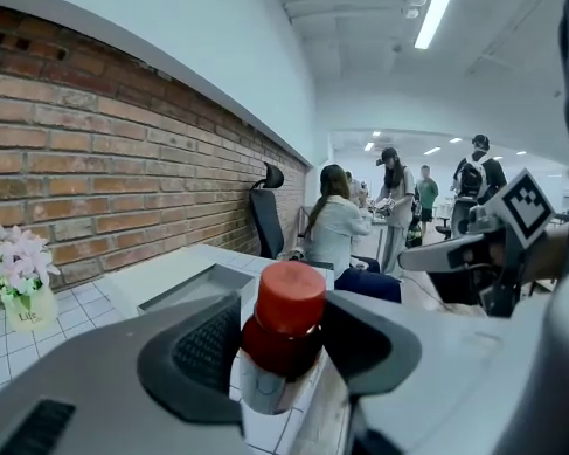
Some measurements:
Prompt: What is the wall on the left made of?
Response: The lower part of the wall on the left is brick, with a smooth white section above it.

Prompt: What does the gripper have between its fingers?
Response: It has an object with a rounded red top and a darker red part beneath it.

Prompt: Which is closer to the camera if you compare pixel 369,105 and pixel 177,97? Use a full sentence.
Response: When pixel 369,105 and pixel 177,97 are compared by distance to the camera, the closer is pixel 177,97.

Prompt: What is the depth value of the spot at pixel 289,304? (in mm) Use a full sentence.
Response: The distance between the lens and the spot at pixel 289,304 is 80 mm.

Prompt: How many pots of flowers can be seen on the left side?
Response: There is one pot of pink and white flowers.

